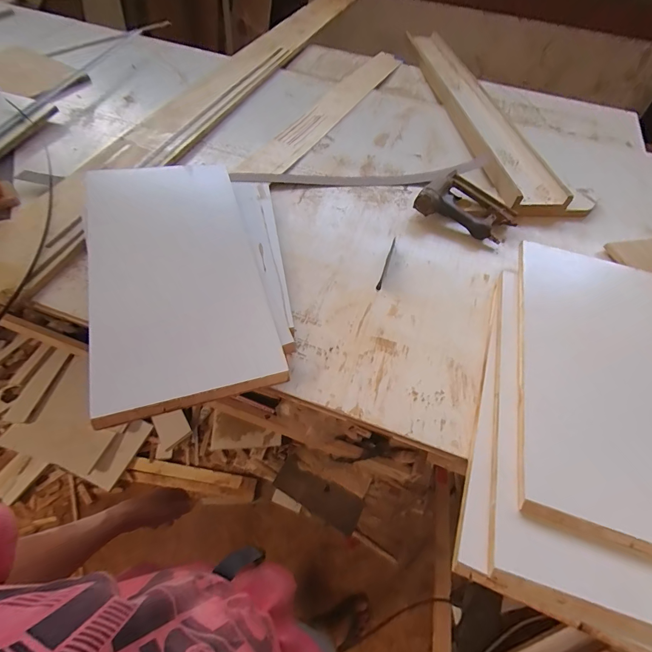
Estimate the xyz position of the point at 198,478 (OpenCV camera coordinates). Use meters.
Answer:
(-0.452, 0.543, 1.201)

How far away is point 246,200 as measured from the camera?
78.9 centimetres

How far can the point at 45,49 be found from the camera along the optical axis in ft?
3.78

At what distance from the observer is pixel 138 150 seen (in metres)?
0.90

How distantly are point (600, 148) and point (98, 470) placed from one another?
203.6 centimetres

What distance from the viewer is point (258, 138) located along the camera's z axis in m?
1.06

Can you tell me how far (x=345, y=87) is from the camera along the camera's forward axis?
120.4 centimetres

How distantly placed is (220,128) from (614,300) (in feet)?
3.63

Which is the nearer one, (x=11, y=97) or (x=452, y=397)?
(x=452, y=397)

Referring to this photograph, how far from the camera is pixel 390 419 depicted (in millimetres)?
592

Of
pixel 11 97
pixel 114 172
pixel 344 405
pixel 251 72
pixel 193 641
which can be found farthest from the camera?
pixel 251 72

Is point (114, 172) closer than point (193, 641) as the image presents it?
No

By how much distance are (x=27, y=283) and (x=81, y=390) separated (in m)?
0.66

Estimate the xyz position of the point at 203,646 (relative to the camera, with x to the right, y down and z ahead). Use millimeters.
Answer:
(-93, 244, 257)

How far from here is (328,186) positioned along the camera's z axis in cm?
92.5

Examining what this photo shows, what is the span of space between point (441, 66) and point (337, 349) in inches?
55.12

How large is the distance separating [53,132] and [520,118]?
1526 mm

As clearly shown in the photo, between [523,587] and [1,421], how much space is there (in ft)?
5.39

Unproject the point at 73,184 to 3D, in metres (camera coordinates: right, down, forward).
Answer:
(-0.589, -0.330, 0.788)

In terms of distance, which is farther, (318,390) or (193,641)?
(318,390)

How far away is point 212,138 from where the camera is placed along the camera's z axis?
1.02 meters

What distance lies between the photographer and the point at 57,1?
1.66 meters

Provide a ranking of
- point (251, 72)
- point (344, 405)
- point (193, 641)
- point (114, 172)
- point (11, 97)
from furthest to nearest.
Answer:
point (251, 72) → point (11, 97) → point (114, 172) → point (344, 405) → point (193, 641)
